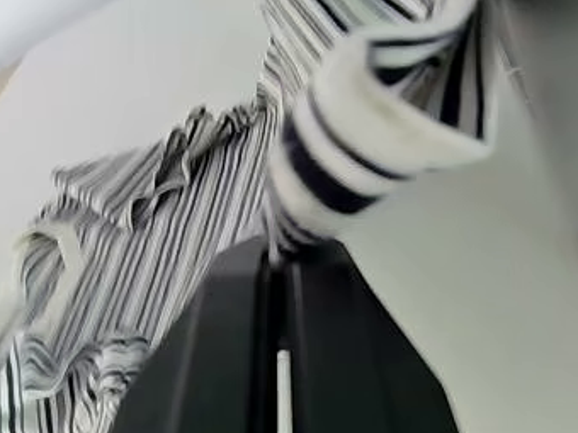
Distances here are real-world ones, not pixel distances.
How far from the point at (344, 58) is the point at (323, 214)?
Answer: From the point at (323, 214) to the point at (344, 58) it is 0.9 inches.
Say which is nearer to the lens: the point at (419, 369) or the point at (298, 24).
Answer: Of the point at (419, 369) and the point at (298, 24), the lower depth value goes to the point at (419, 369).
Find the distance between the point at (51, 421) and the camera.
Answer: The camera's distance to the point at (51, 421) comes out to 10.7 inches.
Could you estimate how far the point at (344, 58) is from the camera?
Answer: The camera sees the point at (344, 58) at a depth of 2.8 inches.
